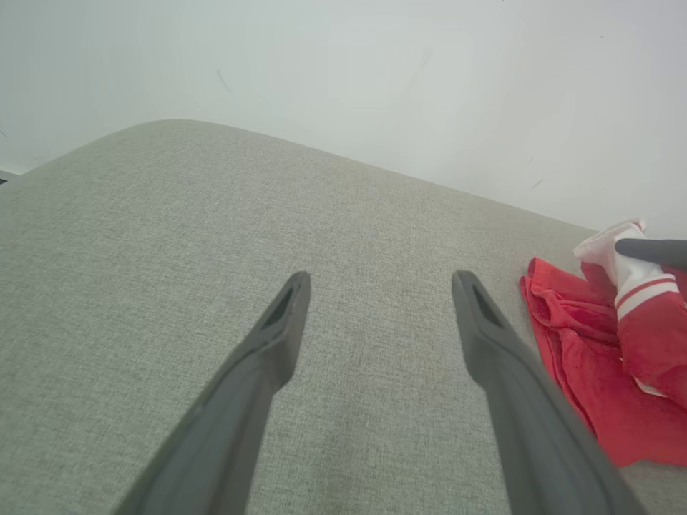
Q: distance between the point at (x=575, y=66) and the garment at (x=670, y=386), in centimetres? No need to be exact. Estimated: 52 cm.
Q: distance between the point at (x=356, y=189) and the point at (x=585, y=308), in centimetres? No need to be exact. Estimated: 24 cm.
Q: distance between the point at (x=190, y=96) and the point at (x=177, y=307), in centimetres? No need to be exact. Estimated: 53 cm.
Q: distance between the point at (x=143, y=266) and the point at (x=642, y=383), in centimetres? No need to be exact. Estimated: 34 cm.
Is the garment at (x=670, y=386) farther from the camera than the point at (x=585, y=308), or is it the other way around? The point at (x=585, y=308) is the more distant one.
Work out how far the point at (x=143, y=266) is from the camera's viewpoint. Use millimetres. The depth is 241 mm.
